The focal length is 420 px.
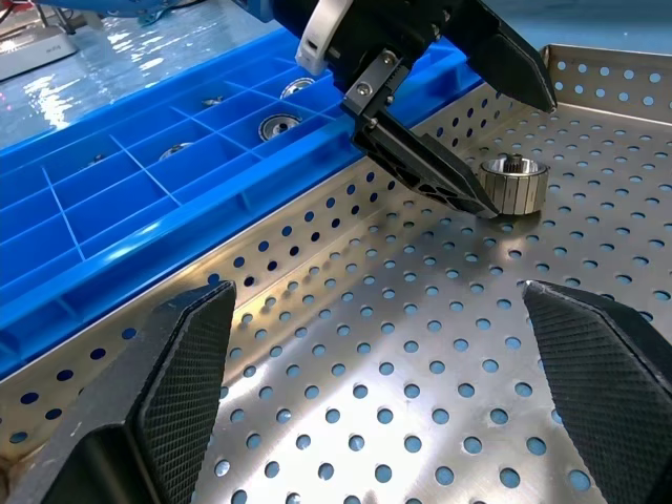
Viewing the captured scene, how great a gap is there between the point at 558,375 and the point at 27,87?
987mm

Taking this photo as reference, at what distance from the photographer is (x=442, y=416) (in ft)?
0.522

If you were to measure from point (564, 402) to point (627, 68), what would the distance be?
0.888ft

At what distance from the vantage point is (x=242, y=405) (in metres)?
0.181

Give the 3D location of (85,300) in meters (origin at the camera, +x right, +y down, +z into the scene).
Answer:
(-0.107, 0.022, 0.181)

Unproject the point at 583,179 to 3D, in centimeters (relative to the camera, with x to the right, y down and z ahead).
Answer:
(14.7, -4.2, 23.8)

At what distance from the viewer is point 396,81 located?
0.195m

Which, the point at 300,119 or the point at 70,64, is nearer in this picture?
the point at 300,119

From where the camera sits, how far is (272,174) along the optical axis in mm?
210

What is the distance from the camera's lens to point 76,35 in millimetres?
1072

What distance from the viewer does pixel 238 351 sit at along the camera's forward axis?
20.3cm

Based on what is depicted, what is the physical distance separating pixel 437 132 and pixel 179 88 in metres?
0.242

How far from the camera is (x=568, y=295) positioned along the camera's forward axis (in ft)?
0.279

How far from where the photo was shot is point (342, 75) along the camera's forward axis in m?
0.205

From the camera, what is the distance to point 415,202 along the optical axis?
25.7 centimetres

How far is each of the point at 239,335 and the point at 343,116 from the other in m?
0.133

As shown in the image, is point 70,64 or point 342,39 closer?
point 342,39

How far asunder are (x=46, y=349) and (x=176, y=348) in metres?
0.144

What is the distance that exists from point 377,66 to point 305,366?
14.2cm

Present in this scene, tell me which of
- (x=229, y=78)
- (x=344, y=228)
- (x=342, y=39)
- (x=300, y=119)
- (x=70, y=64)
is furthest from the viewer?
(x=70, y=64)

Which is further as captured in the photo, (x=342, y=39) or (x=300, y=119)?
(x=300, y=119)

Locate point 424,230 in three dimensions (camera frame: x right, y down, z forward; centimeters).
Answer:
(5.4, -1.2, 23.6)

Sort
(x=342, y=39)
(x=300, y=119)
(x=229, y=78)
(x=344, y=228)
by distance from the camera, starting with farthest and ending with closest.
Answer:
(x=229, y=78)
(x=300, y=119)
(x=344, y=228)
(x=342, y=39)
